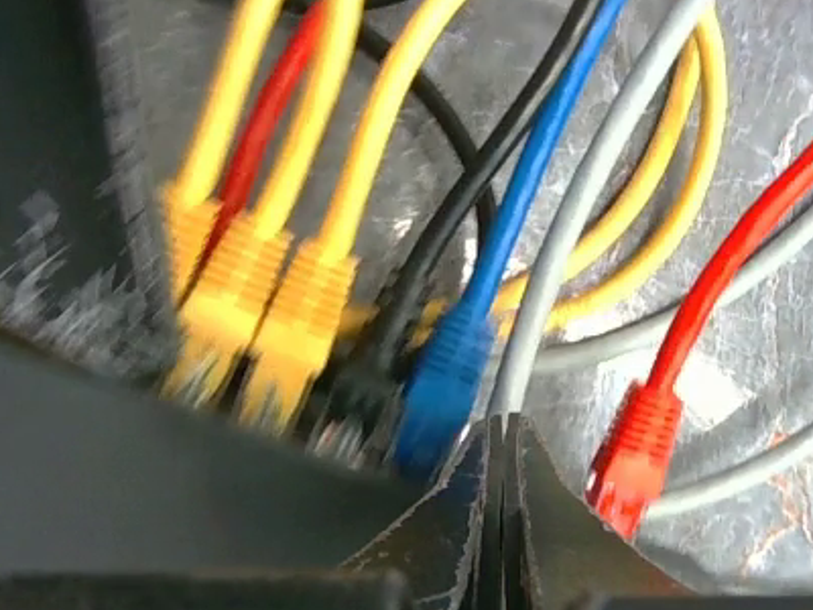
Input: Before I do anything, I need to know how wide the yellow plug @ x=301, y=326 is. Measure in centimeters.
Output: Somewhere near 1.3 centimeters.
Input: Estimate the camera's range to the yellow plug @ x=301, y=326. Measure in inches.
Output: It's roughly 5.7 inches from the lens.
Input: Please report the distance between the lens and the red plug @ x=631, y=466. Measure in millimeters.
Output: Roughly 167 millimeters from the viewpoint.
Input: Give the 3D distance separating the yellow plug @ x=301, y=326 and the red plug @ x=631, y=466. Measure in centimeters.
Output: 7.3 centimeters or so.
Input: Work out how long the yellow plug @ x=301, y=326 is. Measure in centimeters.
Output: Estimated 3.3 centimeters.
